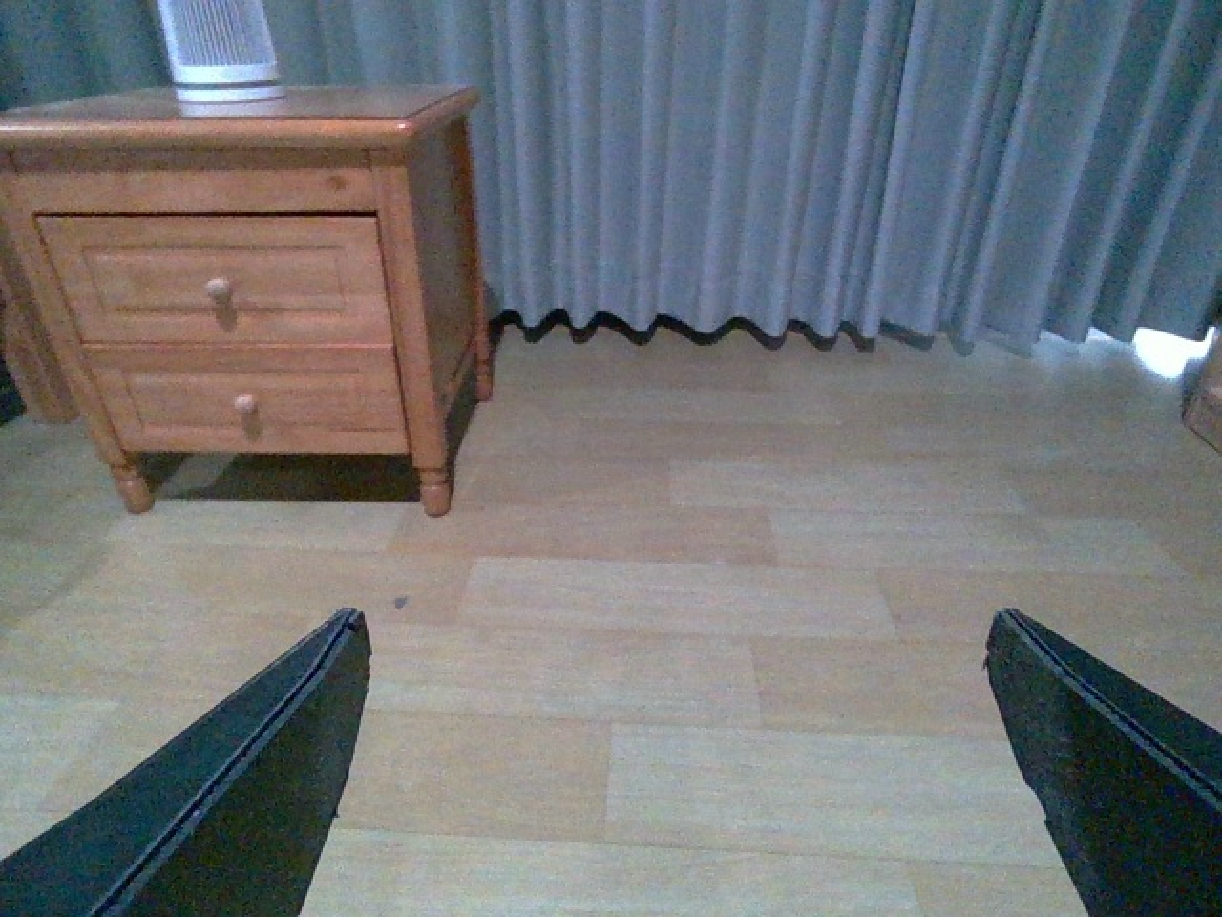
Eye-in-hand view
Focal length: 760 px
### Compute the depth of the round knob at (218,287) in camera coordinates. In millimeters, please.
It's 802 millimeters away.

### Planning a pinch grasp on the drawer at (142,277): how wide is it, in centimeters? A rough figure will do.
About 13 centimeters across.

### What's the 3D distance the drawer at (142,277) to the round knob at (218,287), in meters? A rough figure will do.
roughly 0.09 meters

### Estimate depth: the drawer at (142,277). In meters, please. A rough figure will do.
About 0.81 meters.

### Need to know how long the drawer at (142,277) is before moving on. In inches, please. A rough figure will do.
I'd guess 14 inches.

